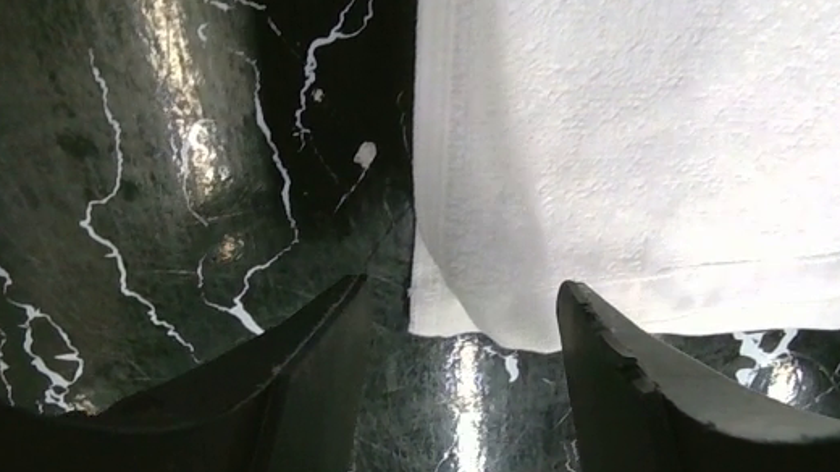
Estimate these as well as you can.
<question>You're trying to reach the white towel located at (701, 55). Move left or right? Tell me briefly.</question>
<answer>Easy: right.</answer>
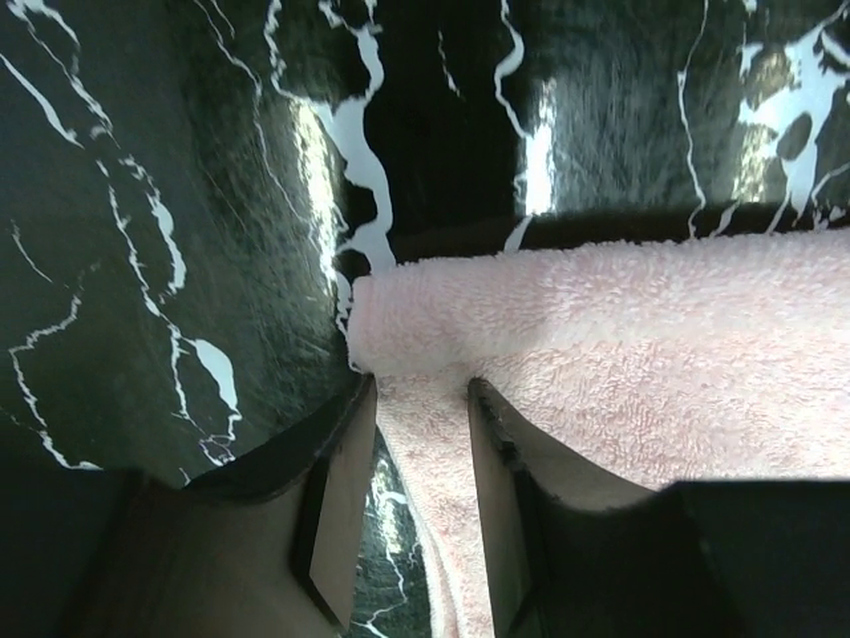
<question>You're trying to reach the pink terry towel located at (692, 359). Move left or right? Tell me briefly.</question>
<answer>Easy: right.</answer>
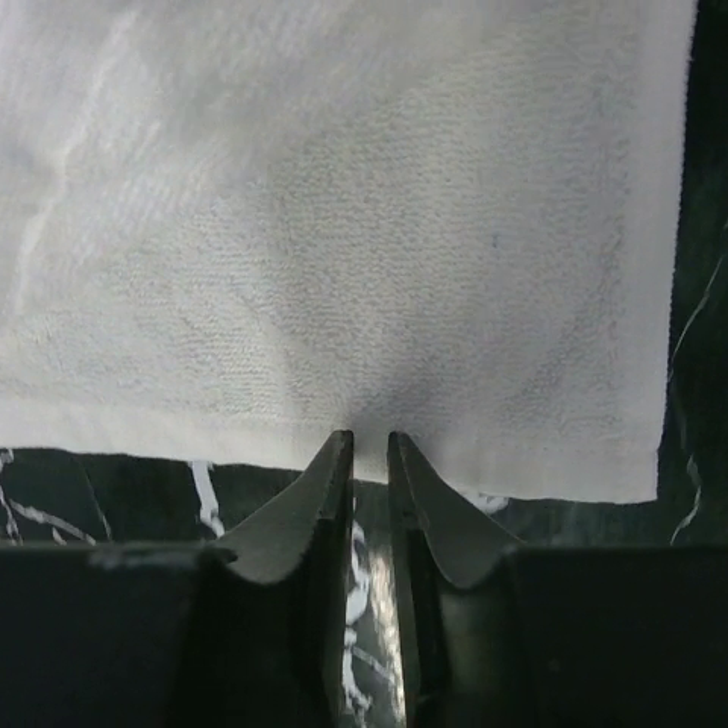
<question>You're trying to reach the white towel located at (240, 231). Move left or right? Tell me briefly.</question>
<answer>Easy: left.</answer>
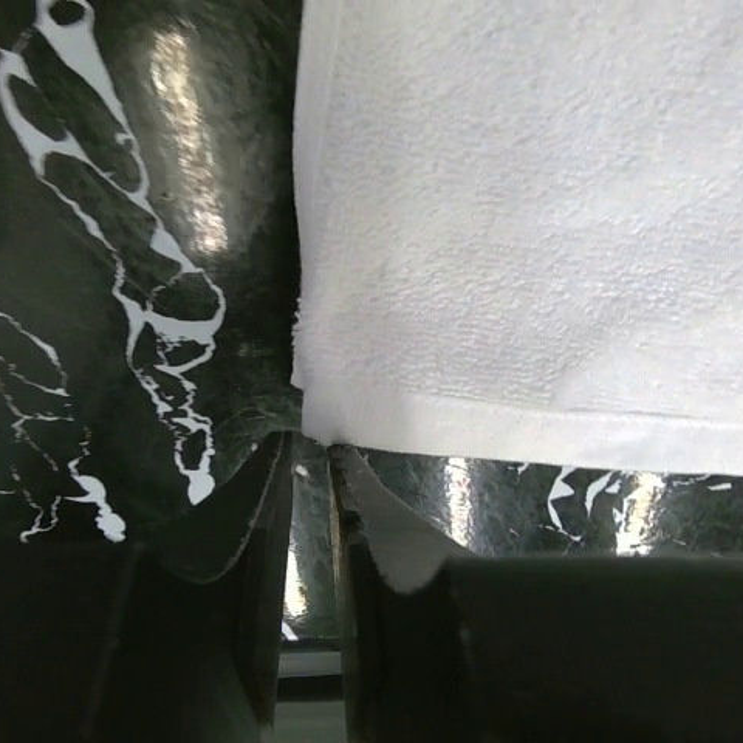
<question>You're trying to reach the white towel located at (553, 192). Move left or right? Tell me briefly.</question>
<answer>Easy: right.</answer>
